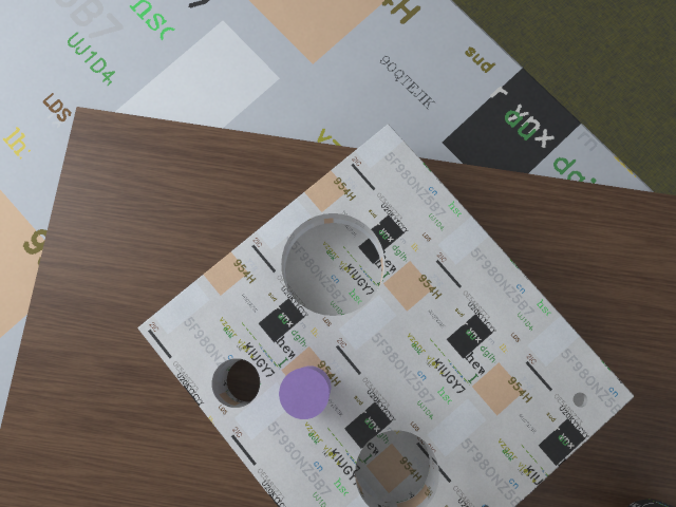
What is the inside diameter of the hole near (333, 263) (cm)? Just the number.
5
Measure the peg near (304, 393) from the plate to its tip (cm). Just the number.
5
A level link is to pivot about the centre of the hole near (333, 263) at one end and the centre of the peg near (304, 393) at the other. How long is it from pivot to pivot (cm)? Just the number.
6
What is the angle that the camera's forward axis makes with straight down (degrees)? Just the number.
9
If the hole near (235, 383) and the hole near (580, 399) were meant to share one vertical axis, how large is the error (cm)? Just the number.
16
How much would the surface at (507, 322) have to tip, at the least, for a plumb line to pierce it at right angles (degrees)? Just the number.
0
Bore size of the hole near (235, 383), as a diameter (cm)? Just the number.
2
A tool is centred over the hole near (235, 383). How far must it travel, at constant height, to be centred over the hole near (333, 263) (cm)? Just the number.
7
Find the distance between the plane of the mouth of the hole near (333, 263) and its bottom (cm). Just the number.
2
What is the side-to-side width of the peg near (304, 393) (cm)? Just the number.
2
